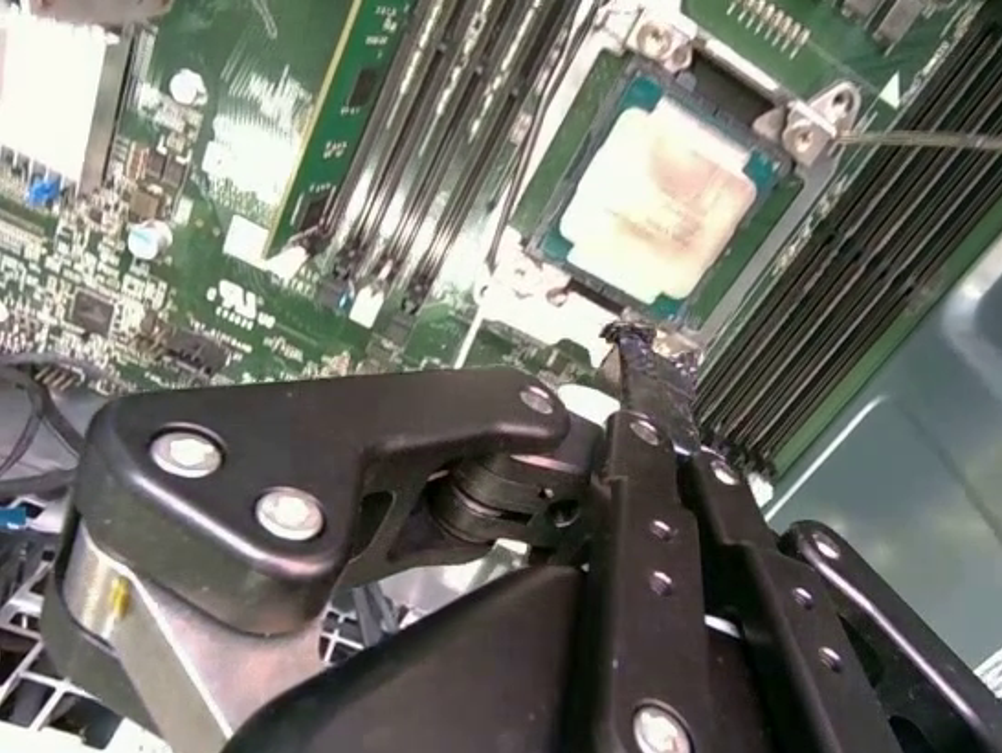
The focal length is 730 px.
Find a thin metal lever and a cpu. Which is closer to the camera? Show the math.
Thin metal lever: at (951, 140), depth ≈ 15.0 cm
Cpu: at (654, 173), depth ≈ 19.2 cm
Depths: 15.0 < 19.2
Answer: thin metal lever
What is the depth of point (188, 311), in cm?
22.0
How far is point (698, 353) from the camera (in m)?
0.227
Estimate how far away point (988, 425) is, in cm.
18.6
